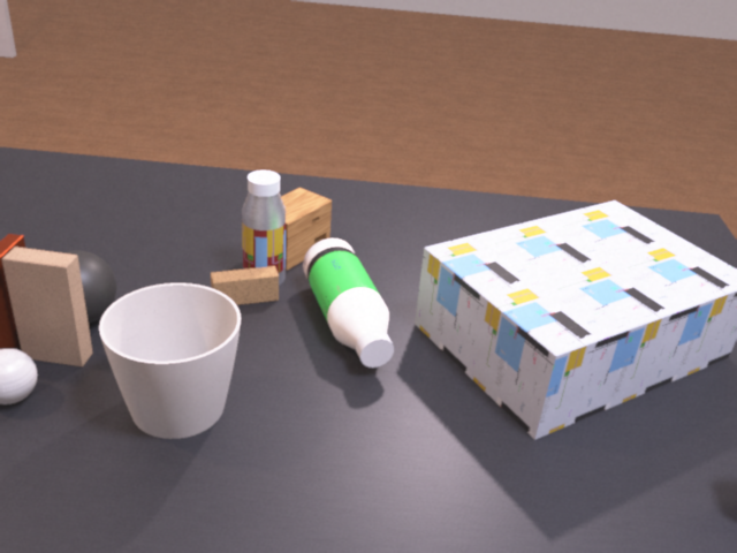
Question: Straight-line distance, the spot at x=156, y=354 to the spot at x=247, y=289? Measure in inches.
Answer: 5.2 in

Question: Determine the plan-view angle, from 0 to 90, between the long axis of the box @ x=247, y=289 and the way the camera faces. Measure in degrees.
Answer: 70°

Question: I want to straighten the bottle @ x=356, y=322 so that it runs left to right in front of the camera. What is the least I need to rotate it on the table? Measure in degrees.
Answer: 72°

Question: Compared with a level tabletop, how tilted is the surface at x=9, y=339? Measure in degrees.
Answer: 90°

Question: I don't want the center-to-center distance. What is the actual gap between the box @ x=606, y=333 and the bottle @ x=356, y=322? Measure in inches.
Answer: 1.4 in

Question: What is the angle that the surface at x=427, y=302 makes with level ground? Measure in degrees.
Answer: 90°

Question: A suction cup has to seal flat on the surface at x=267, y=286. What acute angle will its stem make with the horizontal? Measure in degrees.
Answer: 0°

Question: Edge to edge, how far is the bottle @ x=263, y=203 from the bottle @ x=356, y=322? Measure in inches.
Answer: 0.8 in

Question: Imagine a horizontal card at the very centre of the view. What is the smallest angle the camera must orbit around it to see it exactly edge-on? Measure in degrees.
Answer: 32°

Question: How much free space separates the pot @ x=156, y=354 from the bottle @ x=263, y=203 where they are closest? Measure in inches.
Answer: 5.2 in

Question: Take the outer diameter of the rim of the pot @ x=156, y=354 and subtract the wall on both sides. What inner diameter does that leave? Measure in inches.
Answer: 3.8 in

